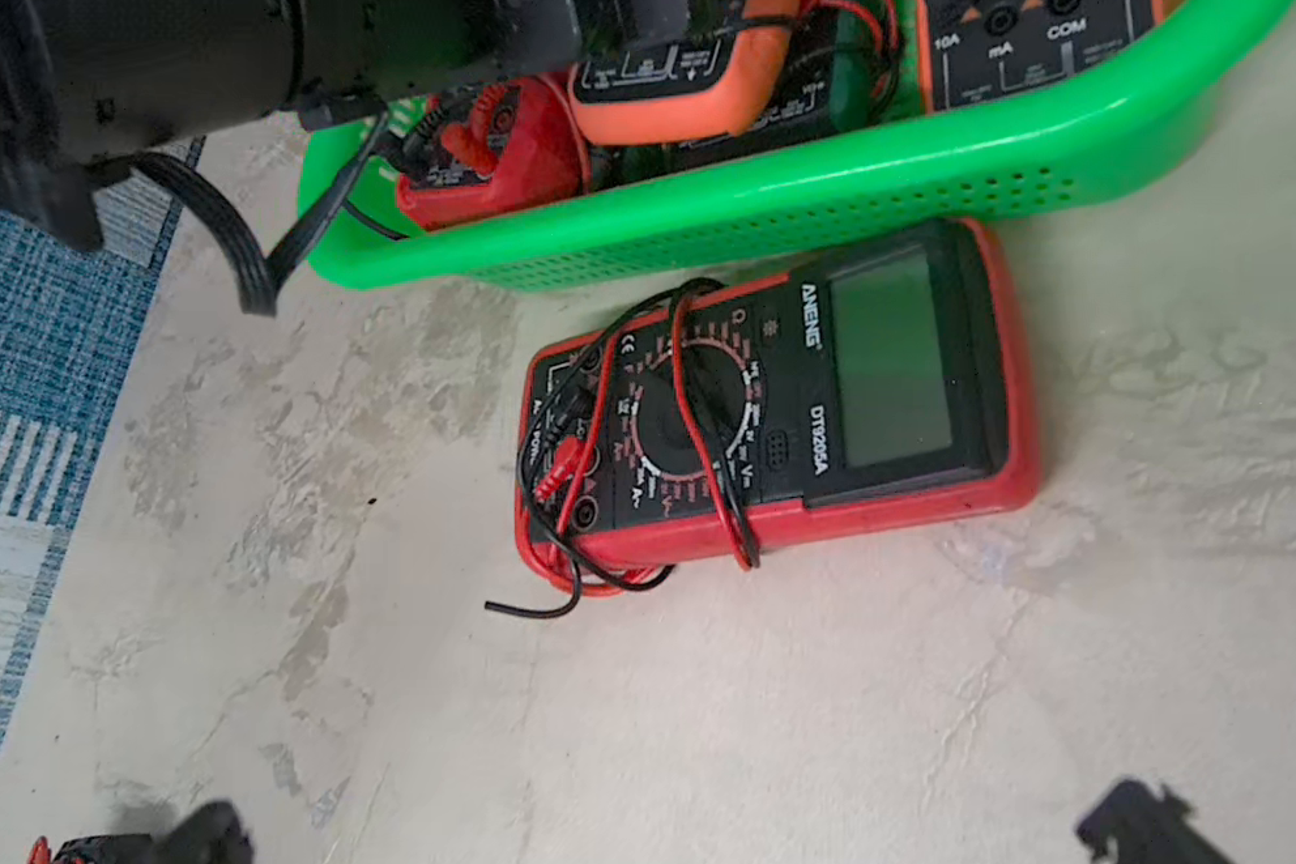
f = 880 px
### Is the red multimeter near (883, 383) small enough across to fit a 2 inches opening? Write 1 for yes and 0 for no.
0

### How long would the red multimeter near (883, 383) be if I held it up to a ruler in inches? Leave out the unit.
5.9

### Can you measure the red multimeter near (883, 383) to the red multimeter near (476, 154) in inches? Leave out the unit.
6.6

